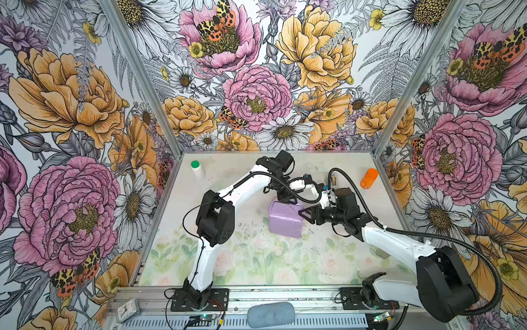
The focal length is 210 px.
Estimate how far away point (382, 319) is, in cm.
71.8
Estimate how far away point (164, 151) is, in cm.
114.2
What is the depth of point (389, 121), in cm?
112.6
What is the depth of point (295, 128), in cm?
116.5
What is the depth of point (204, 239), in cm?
57.4
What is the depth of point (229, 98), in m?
1.02
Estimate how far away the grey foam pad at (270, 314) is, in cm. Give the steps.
Real size ≈ 16.3 cm
Opposite edges: (247, 318), (294, 311)
Size in pixels = sqrt((294 - 247)^2 + (318 - 311)^2) = 48 px
Distance = focal length * real size / size in pixels = 210 * 16.3 / 48 = 71.3 cm
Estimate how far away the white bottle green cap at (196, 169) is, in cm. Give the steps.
Real size ≈ 11.2 cm
Opposite edges: (193, 159), (200, 179)
Size in pixels = sqrt((200 - 193)^2 + (179 - 159)^2) = 21 px
Distance = focal length * real size / size in pixels = 210 * 11.2 / 21 = 112.0 cm
